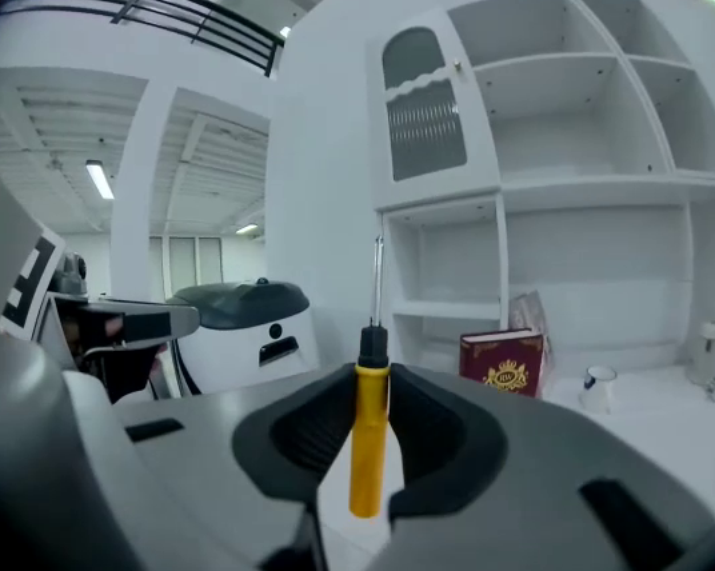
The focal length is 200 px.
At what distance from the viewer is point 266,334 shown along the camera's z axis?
2.201ft

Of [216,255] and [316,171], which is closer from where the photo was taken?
[316,171]

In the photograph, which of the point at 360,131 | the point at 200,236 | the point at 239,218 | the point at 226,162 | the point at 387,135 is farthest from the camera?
the point at 200,236

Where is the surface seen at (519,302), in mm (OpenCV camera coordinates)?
(388, 49, 402)

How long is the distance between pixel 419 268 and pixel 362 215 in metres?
0.364

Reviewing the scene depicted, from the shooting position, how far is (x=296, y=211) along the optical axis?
3.786ft

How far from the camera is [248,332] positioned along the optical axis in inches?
24.45

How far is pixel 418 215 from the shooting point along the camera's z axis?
480mm

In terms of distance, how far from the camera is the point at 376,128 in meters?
0.453

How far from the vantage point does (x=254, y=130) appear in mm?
1432

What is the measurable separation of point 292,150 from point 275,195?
341 millimetres

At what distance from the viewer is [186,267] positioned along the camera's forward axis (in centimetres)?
506.9

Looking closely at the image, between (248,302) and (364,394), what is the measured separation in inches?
25.49

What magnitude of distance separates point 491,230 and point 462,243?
0.103 m

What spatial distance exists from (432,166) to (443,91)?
0.205 m

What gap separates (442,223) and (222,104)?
1.841 m

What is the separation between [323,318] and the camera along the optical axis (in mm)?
1099

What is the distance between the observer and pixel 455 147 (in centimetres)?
34.6

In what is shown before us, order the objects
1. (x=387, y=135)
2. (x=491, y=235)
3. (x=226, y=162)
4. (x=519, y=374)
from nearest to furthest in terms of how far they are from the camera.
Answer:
(x=519, y=374) → (x=387, y=135) → (x=491, y=235) → (x=226, y=162)

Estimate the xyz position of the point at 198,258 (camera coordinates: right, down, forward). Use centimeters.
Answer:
(-491.9, -73.4, 536.0)

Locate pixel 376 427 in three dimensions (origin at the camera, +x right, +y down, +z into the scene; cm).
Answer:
(1.0, 8.2, 10.5)

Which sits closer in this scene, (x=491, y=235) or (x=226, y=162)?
(x=491, y=235)
